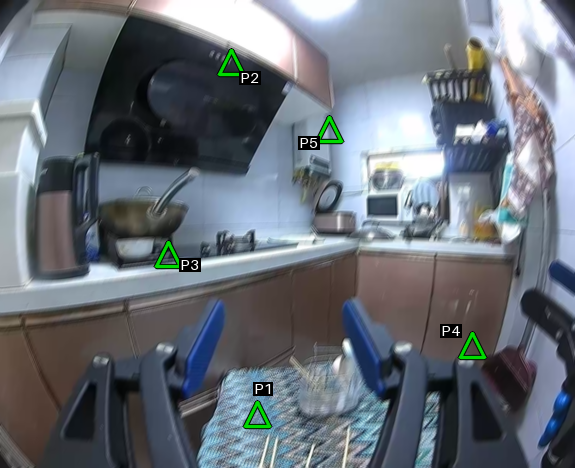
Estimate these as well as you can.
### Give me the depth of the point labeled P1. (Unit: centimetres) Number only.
42.3

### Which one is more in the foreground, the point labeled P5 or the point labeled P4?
point labeled P4

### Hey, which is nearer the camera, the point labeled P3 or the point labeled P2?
point labeled P3

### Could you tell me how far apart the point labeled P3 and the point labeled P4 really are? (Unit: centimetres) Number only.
146.4

